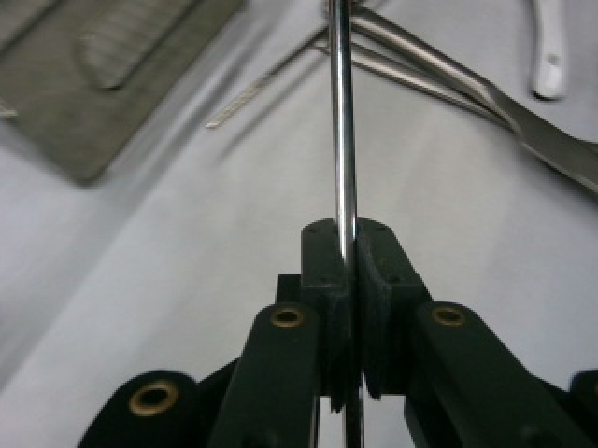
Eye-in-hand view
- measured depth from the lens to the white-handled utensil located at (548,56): 20.8 centimeters
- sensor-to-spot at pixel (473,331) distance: 6.5 centimeters
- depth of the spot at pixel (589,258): 17.6 centimeters
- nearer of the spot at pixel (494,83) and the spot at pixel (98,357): the spot at pixel (98,357)
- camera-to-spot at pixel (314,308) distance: 7.7 centimeters
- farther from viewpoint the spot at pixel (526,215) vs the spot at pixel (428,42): the spot at pixel (428,42)
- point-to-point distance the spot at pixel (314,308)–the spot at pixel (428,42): 20.5 centimeters
